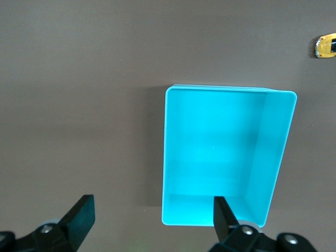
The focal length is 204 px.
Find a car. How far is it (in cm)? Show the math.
Pixel: (326, 47)
Edge pixels: (325, 35), (325, 57)
Size in the image = 57 - 35 = 22 px
Actual size ≈ 4.5 cm
Depth = focal length * actual size / size in the image = 204 * 4.5 / 22 = 41.7 cm
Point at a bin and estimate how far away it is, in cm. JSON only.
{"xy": [226, 152], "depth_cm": 51.3}
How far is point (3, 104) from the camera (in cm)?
47.8
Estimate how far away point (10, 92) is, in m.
0.468
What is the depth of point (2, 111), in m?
0.484
